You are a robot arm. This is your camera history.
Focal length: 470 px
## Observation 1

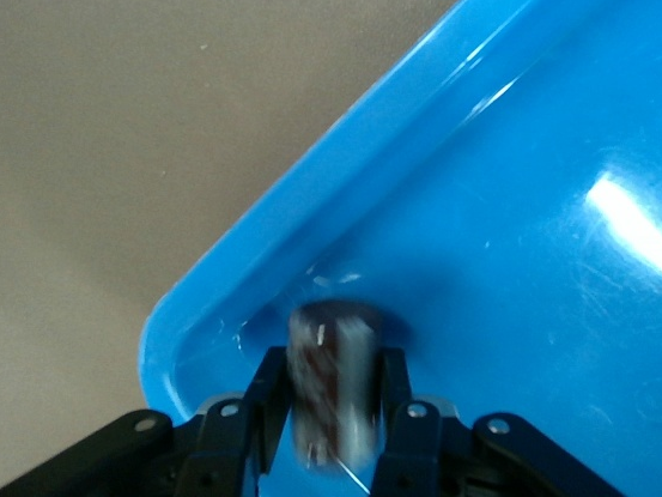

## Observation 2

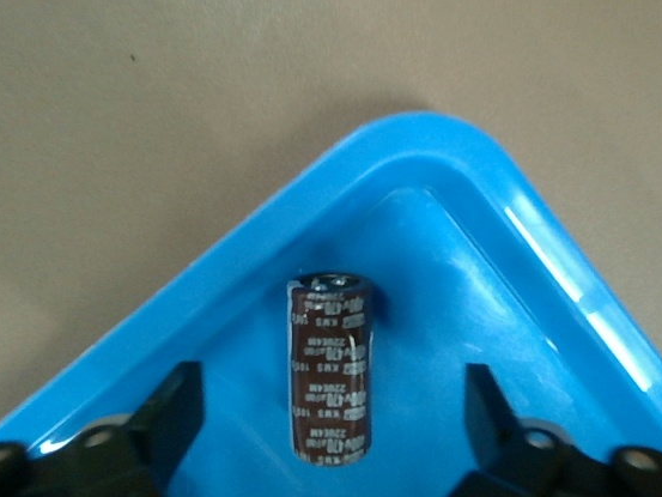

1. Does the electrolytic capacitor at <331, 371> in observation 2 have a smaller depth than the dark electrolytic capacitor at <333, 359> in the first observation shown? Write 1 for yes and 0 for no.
0
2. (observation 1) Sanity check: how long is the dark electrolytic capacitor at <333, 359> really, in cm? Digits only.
4.9
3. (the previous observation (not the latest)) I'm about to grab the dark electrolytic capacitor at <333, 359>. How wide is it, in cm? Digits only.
2.3
